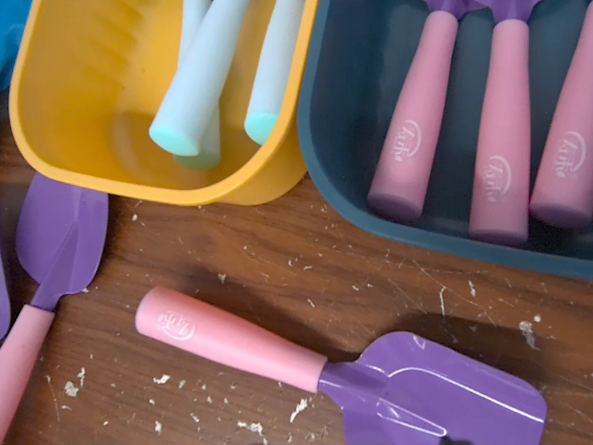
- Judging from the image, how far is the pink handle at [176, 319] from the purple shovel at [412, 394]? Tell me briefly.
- Looks like 12 cm.
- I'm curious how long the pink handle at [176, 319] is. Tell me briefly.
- 10 cm, roughly.
